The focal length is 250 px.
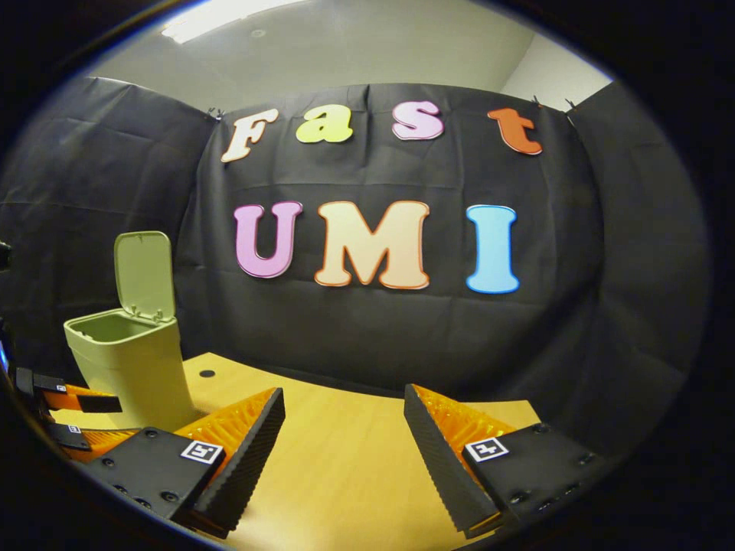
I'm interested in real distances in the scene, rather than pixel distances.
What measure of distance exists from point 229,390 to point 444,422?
0.662 m

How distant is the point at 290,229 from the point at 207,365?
23.48 inches

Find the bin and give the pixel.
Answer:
(129,367)

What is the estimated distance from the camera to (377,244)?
2.489 ft

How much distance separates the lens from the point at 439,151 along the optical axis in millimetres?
754

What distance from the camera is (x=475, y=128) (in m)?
0.739

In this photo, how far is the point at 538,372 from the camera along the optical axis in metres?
0.647

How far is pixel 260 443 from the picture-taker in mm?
83

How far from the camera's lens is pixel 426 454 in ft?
0.296

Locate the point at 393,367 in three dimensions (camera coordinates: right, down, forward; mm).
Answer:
(86, 319, 729)

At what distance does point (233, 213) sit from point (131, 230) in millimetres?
475

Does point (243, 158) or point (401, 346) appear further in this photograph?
point (243, 158)

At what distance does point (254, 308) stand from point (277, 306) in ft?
0.324

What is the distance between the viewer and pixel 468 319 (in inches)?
27.13

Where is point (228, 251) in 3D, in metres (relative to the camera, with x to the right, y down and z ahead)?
(-0.524, -0.118, 0.855)

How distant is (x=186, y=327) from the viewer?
921 millimetres

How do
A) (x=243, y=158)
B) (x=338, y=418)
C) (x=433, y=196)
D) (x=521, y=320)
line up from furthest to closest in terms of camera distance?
(x=243, y=158), (x=433, y=196), (x=521, y=320), (x=338, y=418)

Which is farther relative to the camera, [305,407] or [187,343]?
[187,343]
